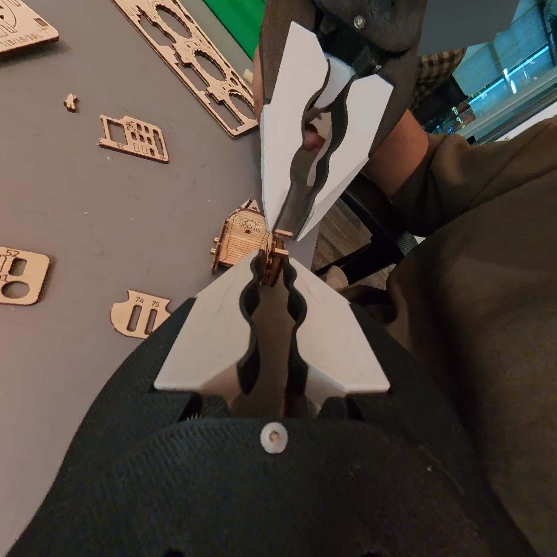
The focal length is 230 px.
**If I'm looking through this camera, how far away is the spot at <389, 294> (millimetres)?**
Approximately 266 millimetres.

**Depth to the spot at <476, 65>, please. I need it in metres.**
Approximately 4.344 metres.

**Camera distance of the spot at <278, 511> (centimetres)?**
Approximately 4.1 centimetres.

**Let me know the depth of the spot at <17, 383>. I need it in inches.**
Approximately 3.3 inches.

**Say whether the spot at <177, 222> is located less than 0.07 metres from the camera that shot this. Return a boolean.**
False

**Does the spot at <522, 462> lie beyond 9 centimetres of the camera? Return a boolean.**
True

